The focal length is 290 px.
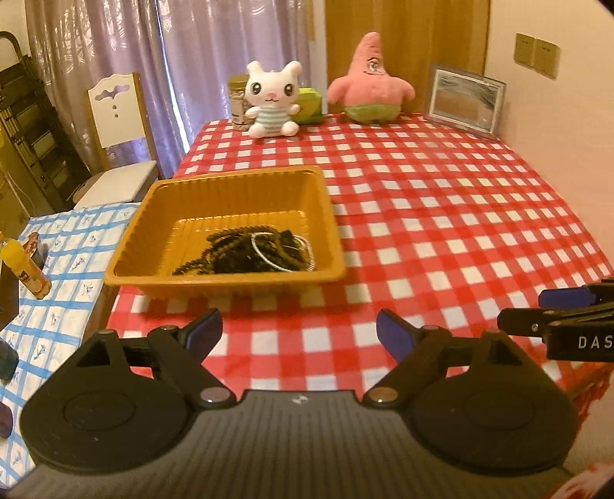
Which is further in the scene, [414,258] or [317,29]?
[317,29]

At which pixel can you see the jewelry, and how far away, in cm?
(250, 251), 33.9 cm

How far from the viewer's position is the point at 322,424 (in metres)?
0.050

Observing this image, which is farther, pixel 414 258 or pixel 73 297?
pixel 73 297

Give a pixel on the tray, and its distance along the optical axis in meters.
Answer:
(230, 184), 0.413 meters

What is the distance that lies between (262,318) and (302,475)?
28.2 centimetres

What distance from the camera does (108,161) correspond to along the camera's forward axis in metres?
1.414

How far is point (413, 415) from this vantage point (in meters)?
0.050

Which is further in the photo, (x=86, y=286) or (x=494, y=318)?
(x=86, y=286)

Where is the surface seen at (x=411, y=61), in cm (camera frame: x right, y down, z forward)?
(31.5, -51.3, 64.7)

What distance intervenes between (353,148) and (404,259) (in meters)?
0.326

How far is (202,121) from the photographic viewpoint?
5.041 ft

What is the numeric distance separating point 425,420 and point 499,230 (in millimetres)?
460

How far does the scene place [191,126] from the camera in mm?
1552

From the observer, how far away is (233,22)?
46.01 inches

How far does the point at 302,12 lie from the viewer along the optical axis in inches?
44.34

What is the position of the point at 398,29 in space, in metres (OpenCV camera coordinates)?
(0.265, -0.577, 0.581)

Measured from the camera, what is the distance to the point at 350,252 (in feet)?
1.248

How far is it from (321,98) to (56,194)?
6.175 feet
